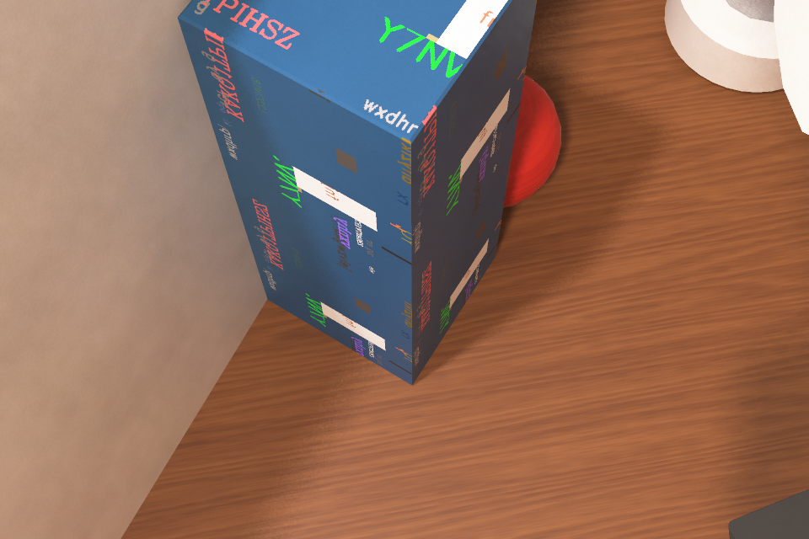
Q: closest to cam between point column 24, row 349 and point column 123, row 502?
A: point column 24, row 349
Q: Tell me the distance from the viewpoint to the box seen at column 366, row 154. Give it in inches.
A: 12.0
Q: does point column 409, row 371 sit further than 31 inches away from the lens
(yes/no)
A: No
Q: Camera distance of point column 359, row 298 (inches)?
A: 16.3
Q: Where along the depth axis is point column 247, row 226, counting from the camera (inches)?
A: 16.4
